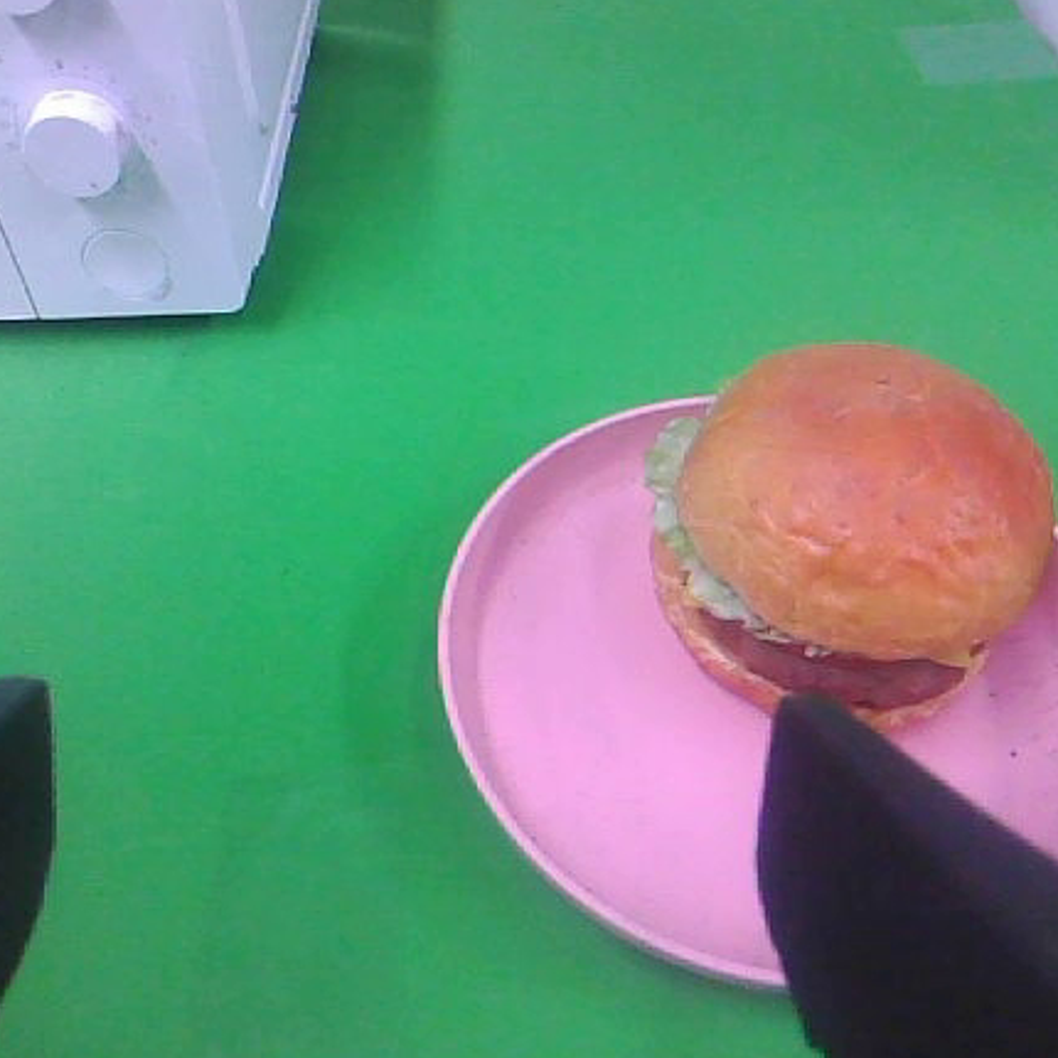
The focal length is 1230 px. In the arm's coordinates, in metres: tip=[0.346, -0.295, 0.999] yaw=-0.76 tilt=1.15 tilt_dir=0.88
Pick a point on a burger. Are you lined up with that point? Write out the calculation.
Burger: at (850, 525)
Spot straight below the gripper: below the picture
Offset right in the picture ≈ 0.094 m
Offset up in the picture ≈ 0.147 m
Picture right, in the arm's axes = (cos(yaw), sin(yaw)) = (cos(-0.76), sin(-0.76)) = (0.725, -0.689)
Picture up, in the arm's axes = (-sin(yaw), cos(yaw)) = (0.689, 0.725)
Move = offset right × picture right + offset up × picture up = 0.094 × (0.725, -0.689) + 0.147 × (0.689, 0.725) = (0.169, 0.042) m
New position = tip + move = (0.346, -0.295) + (0.169, 0.042) = (0.515, -0.253) m
Length of the move = √(0.169² + 0.042²) = 0.174 m
Lined up (within 0.02 m)? 0.174 ≥ 0.02, so no
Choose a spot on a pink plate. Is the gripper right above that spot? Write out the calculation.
Pink plate: at (579, 722)
Spot straight below the gripper: below the picture
Offset right in the picture ≈ 0.020 m
Offset up in the picture ≈ 0.149 m
Picture right, in the arm's axes = (cos(yaw), sin(yaw)) = (cos(-0.76), sin(-0.76)) = (0.725, -0.689)
Picture up, in the arm's axes = (-sin(yaw), cos(yaw)) = (0.689, 0.725)
Move = offset right × picture right + offset up × picture up = 0.020 × (0.725, -0.689) + 0.149 × (0.689, 0.725) = (0.117, 0.094) m
New position = tip + move = (0.346, -0.295) + (0.117, 0.094) = (0.463, -0.201) m
Length of the move = √(0.117² + 0.094²) = 0.150 m
Lined up (within 0.02 m)? 0.150 ≥ 0.02, so no
